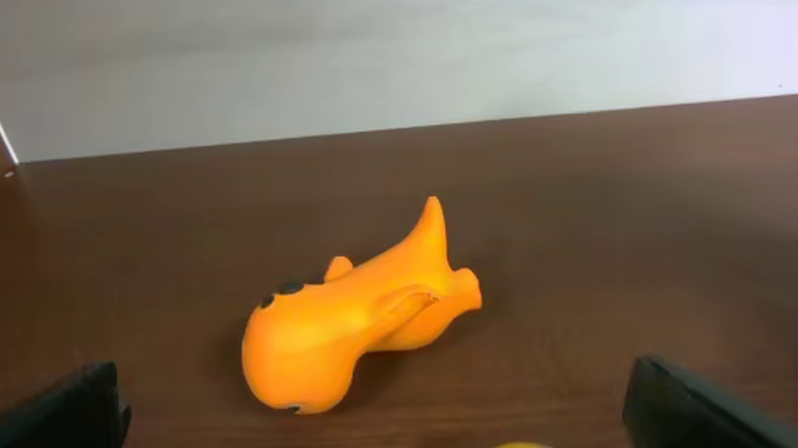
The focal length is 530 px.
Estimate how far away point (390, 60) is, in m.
0.591
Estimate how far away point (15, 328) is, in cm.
39.5
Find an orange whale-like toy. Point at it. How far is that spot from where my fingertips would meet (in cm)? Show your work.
Where the fingertips would meet: pixel (376, 386), depth: about 9.5 cm
Orange whale-like toy: pixel (384, 304), depth: about 28.2 cm
Forward = object depth - fingertip depth = 28.2 - 9.5 = 18.7 cm
Right of the fingertips: about 0.2 cm
Down from the fingertips: about 2.2 cm
Distance = sqrt(forward^2 + right^2 + down^2) = sqrt(18.7^2 + 0.2^2 + 2.2^2) = 18.8 cm
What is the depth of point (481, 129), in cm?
59.8
